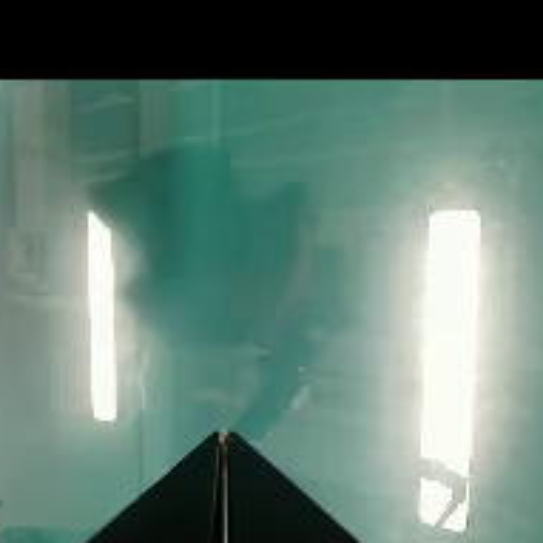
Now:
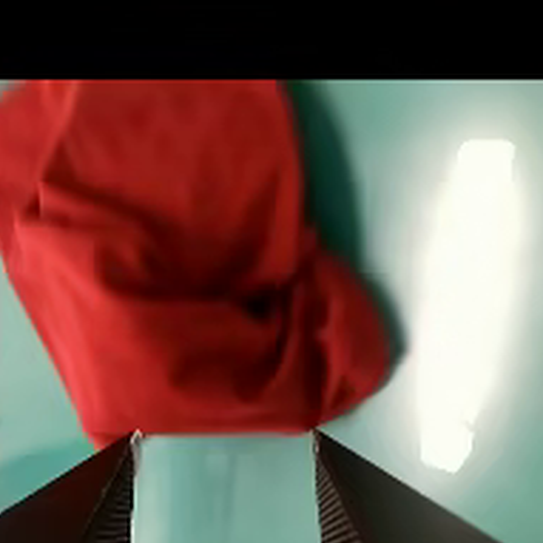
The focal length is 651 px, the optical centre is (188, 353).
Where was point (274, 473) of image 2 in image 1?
hidden
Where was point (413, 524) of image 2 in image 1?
on the gripper
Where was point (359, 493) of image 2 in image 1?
on the gripper
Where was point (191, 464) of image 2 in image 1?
hidden
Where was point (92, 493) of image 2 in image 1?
on the gripper
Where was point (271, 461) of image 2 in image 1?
hidden
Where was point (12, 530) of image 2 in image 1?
on the gripper
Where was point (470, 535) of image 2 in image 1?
on the gripper
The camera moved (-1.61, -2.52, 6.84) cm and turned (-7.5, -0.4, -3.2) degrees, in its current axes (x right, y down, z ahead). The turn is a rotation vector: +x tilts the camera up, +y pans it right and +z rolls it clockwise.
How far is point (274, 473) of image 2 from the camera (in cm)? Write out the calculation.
Match in image 1: hidden, so can't triangulate
Depth by eye ≈ 38.0 cm
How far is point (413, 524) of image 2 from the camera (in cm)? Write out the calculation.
Match in image 1: it moves with the camera, so can't triangulate
Depth by eye ≈ 11.2 cm
